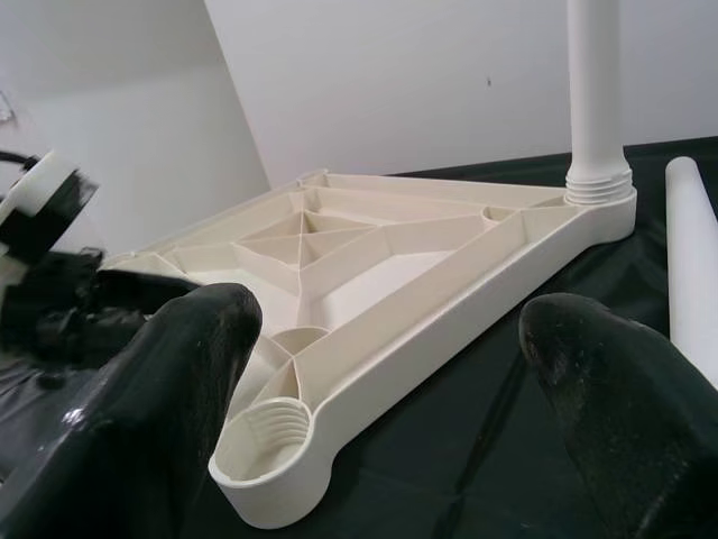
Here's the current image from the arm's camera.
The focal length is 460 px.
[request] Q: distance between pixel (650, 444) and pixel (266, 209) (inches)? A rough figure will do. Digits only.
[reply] 21
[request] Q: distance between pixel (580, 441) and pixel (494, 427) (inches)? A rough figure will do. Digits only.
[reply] 5
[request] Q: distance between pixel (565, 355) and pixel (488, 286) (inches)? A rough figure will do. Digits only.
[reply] 7
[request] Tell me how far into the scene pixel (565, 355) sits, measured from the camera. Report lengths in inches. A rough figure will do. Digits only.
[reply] 3
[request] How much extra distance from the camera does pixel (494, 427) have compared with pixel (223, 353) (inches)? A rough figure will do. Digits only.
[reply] 5
